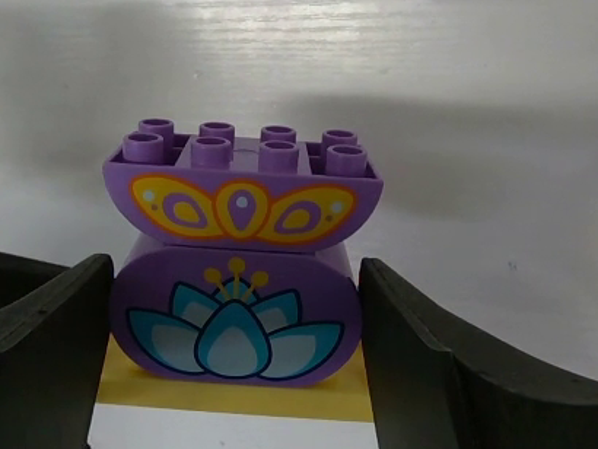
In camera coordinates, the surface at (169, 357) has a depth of 0.143 metres.
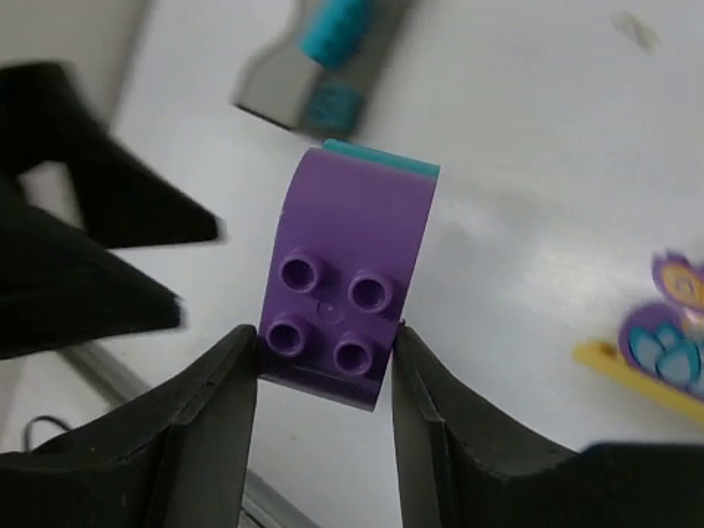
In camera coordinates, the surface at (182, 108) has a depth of 0.604 metres.
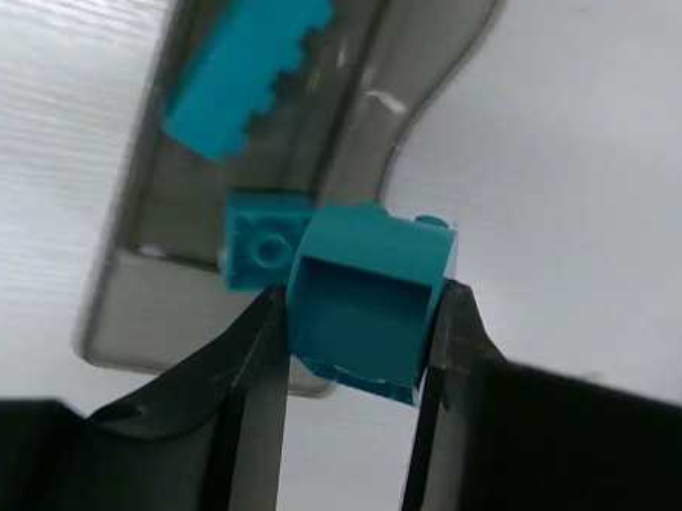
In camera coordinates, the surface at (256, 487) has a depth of 0.098 metres.
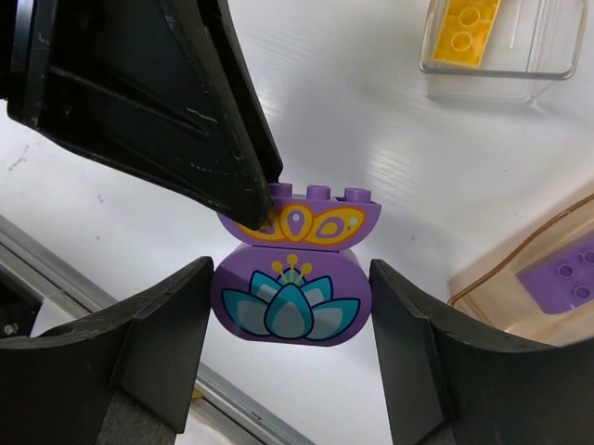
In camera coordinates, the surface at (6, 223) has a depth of 0.412 metres.
